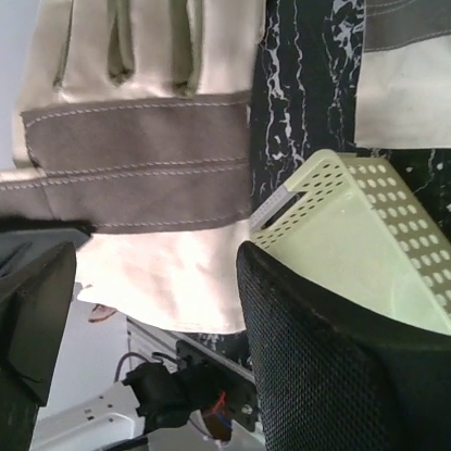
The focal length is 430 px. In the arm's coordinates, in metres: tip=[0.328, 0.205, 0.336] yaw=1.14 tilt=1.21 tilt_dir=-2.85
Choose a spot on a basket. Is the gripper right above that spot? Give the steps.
Basket: at (356, 234)
Going straight down, the gripper lands: right of the picture
Error right in the picture ≈ -0.145 m
Error up in the picture ≈ -0.043 m
Picture right, in the arm's axes = (cos(yaw), sin(yaw)) = (cos(1.14), sin(1.14)) = (0.418, 0.909)
Picture up, in the arm's axes = (-sin(yaw), cos(yaw)) = (-0.909, 0.418)
Move = error right · picture right + error up · picture up = -0.145 · (0.418, 0.909) + (-0.043) · (-0.909, 0.418) = (-0.022, -0.150) m
Goal = tip + move = (0.328, 0.205) + (-0.022, -0.150) = (0.306, 0.055) m
Distance to move = √((-0.022)² + (-0.150)²) = 0.152 m
Lined up (within 0.02 m)? 0.152 ≥ 0.02, so no
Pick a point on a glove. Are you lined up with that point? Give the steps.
Glove: at (130, 120)
Going straight down, the gripper lands: right of the picture
Error right in the picture ≈ -0.070 m
Error up in the picture ≈ 0.052 m
Picture right, in the arm's axes = (cos(yaw), sin(yaw)) = (cos(1.14), sin(1.14)) = (0.418, 0.909)
Picture up, in the arm's axes = (-sin(yaw), cos(yaw)) = (-0.909, 0.418)
Move = error right · picture right + error up · picture up = -0.070 · (0.418, 0.909) + 0.052 · (-0.909, 0.418) = (-0.077, -0.042) m
Goal = tip + move = (0.328, 0.205) + (-0.077, -0.042) = (0.251, 0.163) m
Distance to move = √((-0.077)² + (-0.042)²) = 0.088 m
Lined up (within 0.02 m)? 0.088 ≥ 0.02, so no
